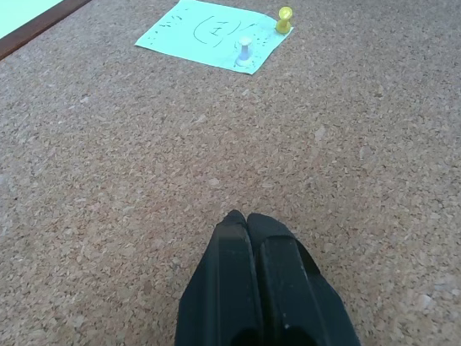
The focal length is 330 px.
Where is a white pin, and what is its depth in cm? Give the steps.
Location: (244, 59)
Edges: (242, 66), (247, 37)
Size in pixels = sqrt((247 - 242)^2 + (66 - 37)^2) = 29 px
Physical size: about 1.4 cm
Distance = focal length * physical size / size in pixels = 330 * 1.4 / 29 = 15.9 cm
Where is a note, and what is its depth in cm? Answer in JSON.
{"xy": [201, 32], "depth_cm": 18.8}
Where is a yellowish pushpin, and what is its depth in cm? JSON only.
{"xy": [283, 26], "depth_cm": 18.0}
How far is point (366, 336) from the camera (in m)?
0.085
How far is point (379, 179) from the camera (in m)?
0.115
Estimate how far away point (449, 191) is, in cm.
10.9
